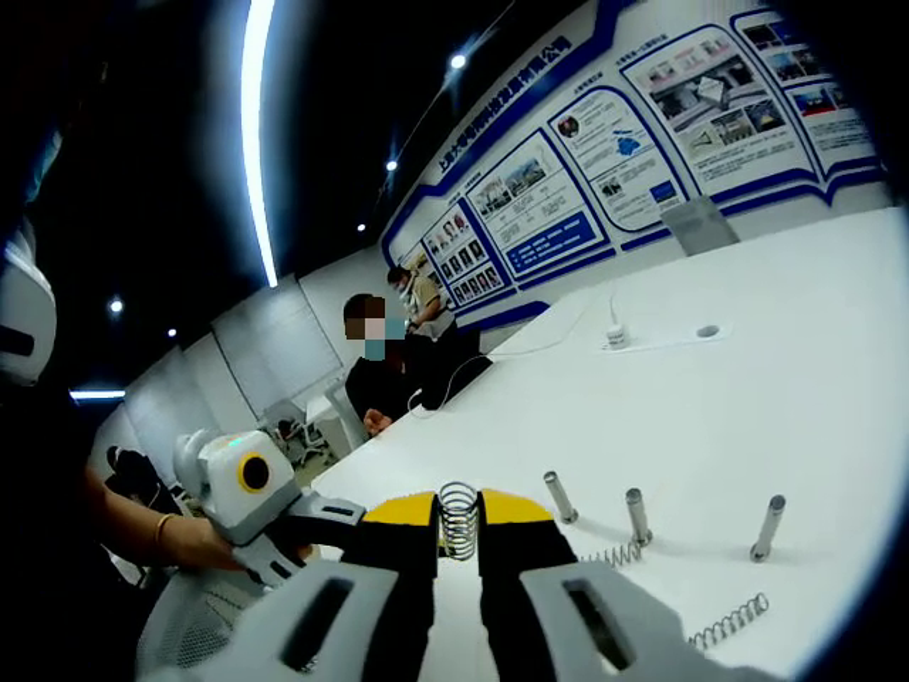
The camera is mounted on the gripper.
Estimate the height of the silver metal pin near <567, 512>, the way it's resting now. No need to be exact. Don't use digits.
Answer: five centimetres
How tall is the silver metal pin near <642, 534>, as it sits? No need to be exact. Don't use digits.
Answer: six centimetres
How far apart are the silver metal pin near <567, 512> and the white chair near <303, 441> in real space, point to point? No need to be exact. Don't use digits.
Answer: four hundred forty-four centimetres
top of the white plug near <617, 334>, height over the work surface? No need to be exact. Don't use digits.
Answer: four centimetres
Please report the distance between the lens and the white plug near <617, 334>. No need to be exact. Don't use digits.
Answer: forty-seven centimetres
